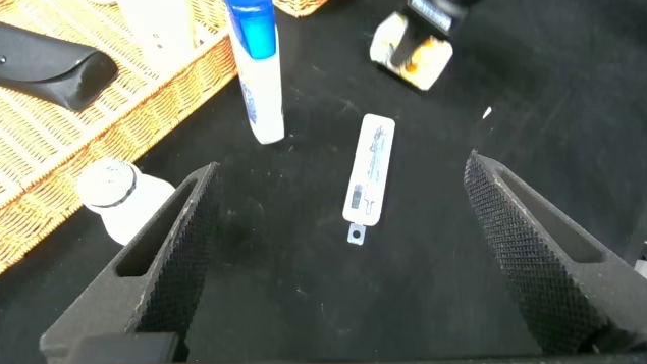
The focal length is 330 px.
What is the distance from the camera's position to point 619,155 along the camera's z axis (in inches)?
15.23

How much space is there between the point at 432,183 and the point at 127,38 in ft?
1.342

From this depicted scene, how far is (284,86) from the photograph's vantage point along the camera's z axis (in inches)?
15.45

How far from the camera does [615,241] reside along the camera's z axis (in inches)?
13.46

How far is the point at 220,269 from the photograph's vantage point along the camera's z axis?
30.0 cm

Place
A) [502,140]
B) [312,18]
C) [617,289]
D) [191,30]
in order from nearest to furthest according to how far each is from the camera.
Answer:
[617,289] < [191,30] < [502,140] < [312,18]

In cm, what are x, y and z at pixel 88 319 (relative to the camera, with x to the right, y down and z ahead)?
(-4.8, 2.8, 6.5)

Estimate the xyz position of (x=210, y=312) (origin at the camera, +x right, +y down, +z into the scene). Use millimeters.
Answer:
(-98, 113, 284)

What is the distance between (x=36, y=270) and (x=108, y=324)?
318 mm

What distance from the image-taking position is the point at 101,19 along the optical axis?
1.362 ft

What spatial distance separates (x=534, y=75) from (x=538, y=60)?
0.030m

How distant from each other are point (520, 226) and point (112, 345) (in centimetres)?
9.8

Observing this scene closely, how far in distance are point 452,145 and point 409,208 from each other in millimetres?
98

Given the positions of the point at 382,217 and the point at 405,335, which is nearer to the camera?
the point at 405,335

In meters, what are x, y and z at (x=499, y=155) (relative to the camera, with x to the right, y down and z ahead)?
(0.198, -0.030, 0.372)

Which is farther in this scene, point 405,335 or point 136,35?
point 136,35

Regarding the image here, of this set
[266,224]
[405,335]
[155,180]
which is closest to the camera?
[155,180]

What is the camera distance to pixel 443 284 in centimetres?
30.6

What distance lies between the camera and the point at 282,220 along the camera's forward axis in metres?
0.323

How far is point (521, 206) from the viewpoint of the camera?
0.090 meters

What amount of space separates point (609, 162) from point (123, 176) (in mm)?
485

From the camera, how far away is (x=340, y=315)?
288mm

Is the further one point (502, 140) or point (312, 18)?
point (312, 18)
